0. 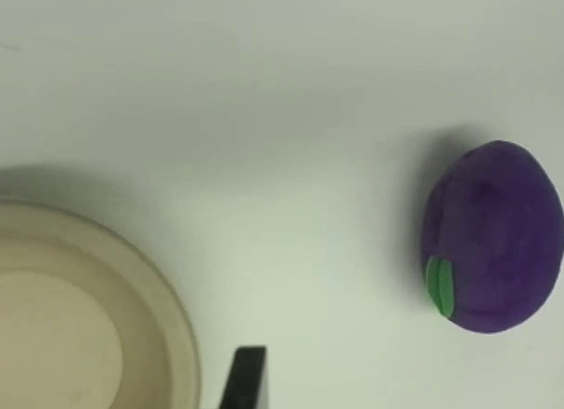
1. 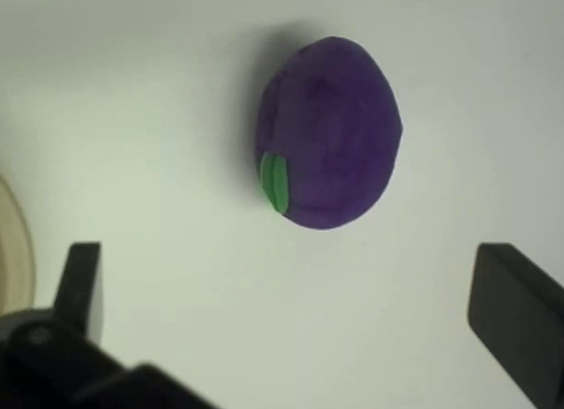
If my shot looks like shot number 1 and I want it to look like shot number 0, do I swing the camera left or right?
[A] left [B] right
A
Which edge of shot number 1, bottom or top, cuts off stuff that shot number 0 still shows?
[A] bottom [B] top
B
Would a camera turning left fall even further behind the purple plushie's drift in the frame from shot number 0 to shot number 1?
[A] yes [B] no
B
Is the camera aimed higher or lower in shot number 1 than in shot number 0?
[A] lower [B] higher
A
